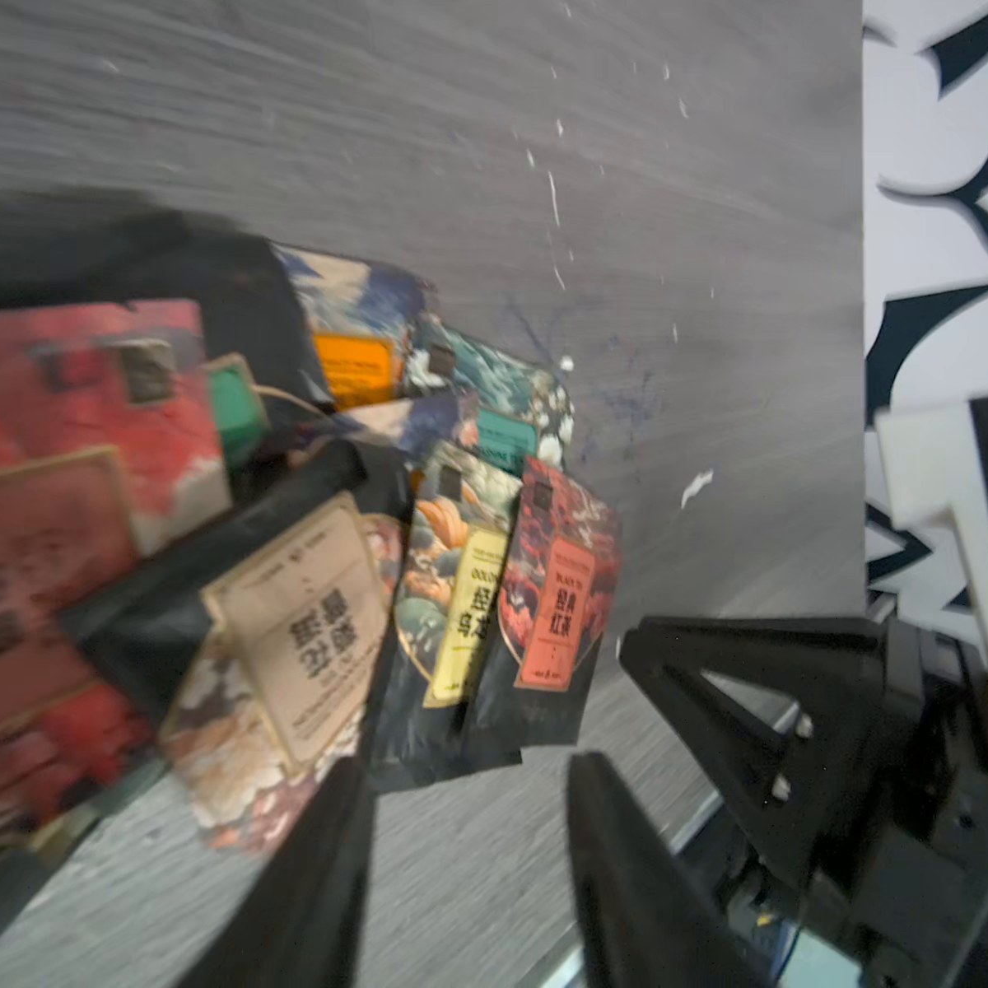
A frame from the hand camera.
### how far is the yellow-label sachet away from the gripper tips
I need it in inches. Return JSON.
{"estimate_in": 2.6}

